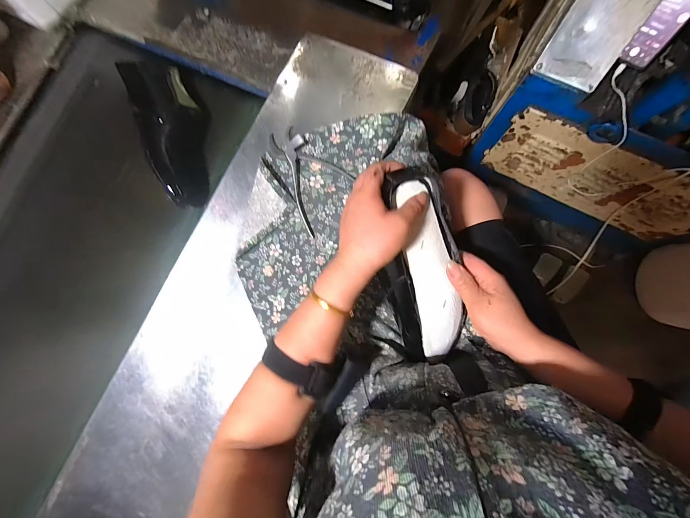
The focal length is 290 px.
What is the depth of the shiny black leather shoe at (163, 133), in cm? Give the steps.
Opposite edges: (153, 62), (200, 207)
Actual span parallel to the image plane ≈ 26.3 cm
Span in pixels = √((200 − 153)² + (207 − 62)²) = 152 px
Depth = focal length × actual span / span in pixels = 290 × 26.3 / 152 = 50.2 cm
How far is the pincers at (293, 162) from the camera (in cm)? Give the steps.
Opposite edges: (303, 134), (312, 238)
Actual span parallel to the image plane ≈ 17.3 cm
Span in pixels = √((312 − 303)² + (238 − 134)²) = 104 px
Depth = focal length × actual span / span in pixels = 290 × 17.3 / 104 = 48.2 cm
